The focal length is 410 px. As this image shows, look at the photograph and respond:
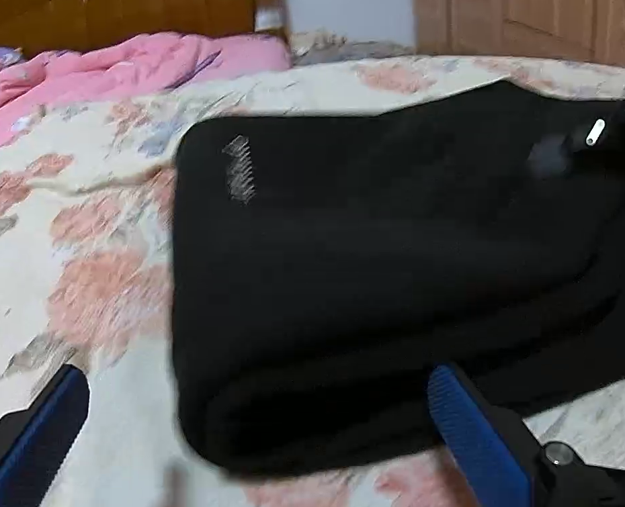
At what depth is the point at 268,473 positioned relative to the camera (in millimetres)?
137

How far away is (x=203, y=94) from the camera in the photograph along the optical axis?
0.486m

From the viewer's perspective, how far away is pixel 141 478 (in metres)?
0.134

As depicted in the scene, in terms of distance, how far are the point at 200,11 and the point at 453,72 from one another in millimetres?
1354

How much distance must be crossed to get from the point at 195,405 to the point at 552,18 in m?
1.113

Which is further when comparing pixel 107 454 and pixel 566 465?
pixel 107 454

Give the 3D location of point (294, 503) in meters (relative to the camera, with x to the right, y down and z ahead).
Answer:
(-0.004, 0.089, 0.129)

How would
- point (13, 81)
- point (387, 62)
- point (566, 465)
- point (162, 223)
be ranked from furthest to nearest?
point (13, 81) → point (387, 62) → point (162, 223) → point (566, 465)

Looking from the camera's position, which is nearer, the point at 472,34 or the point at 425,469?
the point at 425,469

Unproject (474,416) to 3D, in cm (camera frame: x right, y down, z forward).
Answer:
(3.8, 3.7, 8.5)

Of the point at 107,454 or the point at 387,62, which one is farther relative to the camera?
the point at 387,62

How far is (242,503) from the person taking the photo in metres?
0.129

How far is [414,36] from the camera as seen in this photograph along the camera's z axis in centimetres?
172.1

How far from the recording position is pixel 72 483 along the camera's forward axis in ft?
0.422

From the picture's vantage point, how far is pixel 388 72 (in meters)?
0.492

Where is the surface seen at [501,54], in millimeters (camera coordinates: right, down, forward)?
(594, -601, 1074)

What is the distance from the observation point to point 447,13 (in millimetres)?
1334

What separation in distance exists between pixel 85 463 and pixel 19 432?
3.49 inches

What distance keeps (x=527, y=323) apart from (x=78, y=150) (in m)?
0.482

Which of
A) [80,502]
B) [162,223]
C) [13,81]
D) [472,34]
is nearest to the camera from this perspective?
[80,502]

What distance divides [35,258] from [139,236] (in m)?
0.083

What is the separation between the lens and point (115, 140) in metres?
0.432

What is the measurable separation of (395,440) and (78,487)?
0.126m
